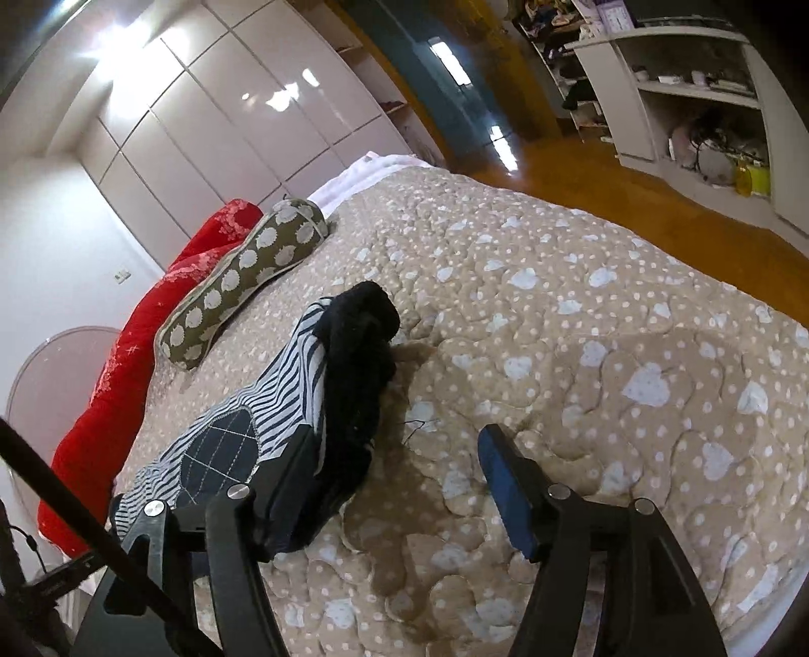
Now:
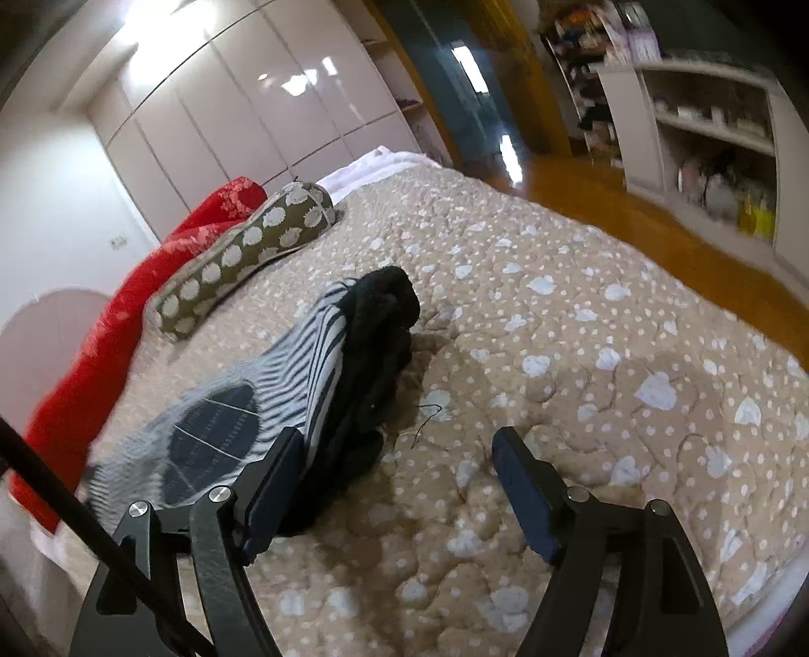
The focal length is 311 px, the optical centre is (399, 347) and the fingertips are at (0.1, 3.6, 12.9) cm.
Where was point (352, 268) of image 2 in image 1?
[341, 282]
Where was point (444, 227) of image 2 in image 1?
[426, 229]
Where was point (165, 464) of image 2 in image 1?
[179, 491]
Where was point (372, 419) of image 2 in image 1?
[358, 438]
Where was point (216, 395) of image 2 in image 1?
[219, 421]
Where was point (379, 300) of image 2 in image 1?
[354, 320]
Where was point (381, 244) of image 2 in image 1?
[367, 254]
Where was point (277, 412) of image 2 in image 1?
[273, 434]
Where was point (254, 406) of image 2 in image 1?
[252, 430]
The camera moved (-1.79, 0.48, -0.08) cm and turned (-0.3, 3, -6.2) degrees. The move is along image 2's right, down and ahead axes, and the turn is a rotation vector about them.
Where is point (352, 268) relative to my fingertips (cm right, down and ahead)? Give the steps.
Same point in image 1: (341, 282)
Lens distortion: small
With the camera's turn undone = (341, 282) rotated by (0.3, -3, 6.2) degrees = (331, 273)
Parallax in x = 331 - 352 = -21 px
Pixels from centre = 331 - 399 = -68 px
Depth = (focal length × move right - pixels from centre × move ahead) / parallax = (311 × (-1.79) - (-68) × (-0.08)) / (-21) = (-556.69 - 5.44) / (-21) = -562.13 / (-21) = 26.8 cm
Right of the camera ≈ -4.2 cm
Down from the camera ≈ -7.0 cm
From the fingertips = (right, down, depth) - fingertips = (-4.2, -7.0, 26.8) - (0.1, 3.6, 12.9) = (-4.3, -10.6, 13.9) cm
Is that point where the fingertips would close? no
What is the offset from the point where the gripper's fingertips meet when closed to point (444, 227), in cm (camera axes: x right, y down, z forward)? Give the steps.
Same point in image 1: (426, 229)
Lens distortion: small
With the camera's turn undone = (426, 229) rotated by (0.3, -3, 6.2) degrees = (422, 230)
Parallax in x = 422 - 444 = -22 px
Pixels from centre = 422 - 399 = 23 px
Depth = (focal length × move right - pixels from centre × move ahead) / parallax = (311 × (-1.79) - 23 × (-0.08)) / (-22) = (-556.69 - (-1.84)) / (-22) = -554.85 / (-22) = 25.2 cm
Right of the camera ≈ 3.9 cm
Down from the camera ≈ -10.4 cm
From the fingertips = (right, down, depth) - fingertips = (3.9, -10.4, 25.2) - (0.1, 3.6, 12.9) = (3.8, -14.0, 12.3) cm
Is that point where the fingertips would close? no
